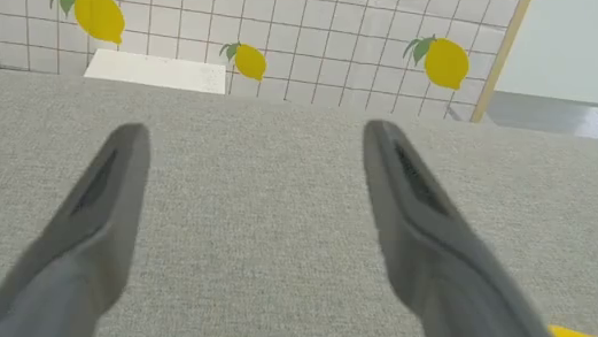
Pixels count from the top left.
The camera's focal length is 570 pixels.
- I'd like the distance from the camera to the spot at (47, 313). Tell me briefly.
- Close to 71 millimeters.
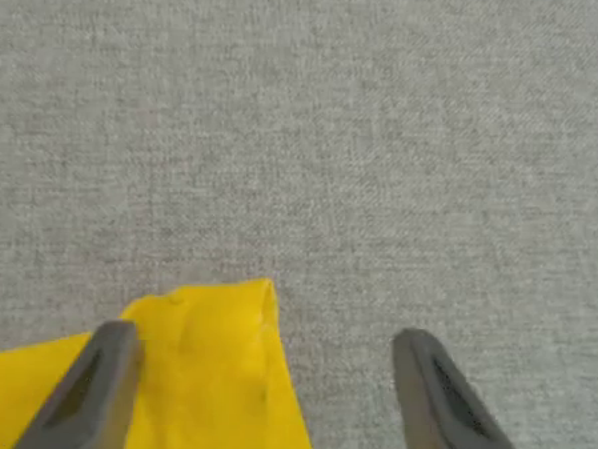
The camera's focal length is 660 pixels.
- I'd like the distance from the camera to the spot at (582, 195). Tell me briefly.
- Close to 145 millimeters.
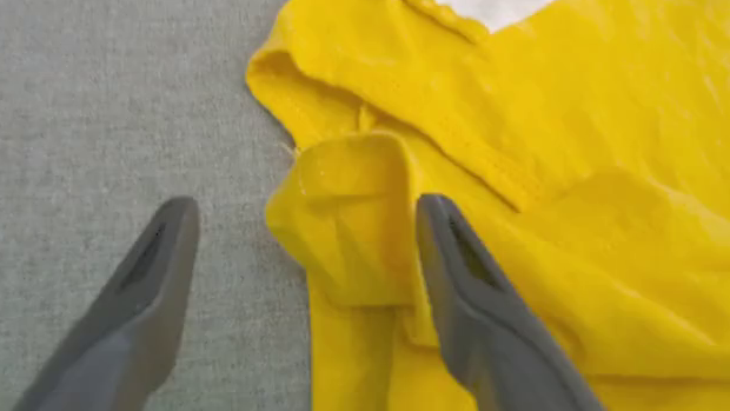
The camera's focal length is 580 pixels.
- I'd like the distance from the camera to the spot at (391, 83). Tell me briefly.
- Close to 170 millimeters.
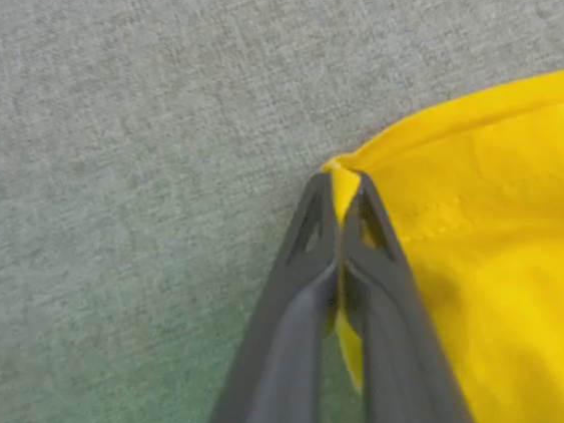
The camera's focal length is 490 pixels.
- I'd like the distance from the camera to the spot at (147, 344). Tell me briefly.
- Close to 101 millimeters.
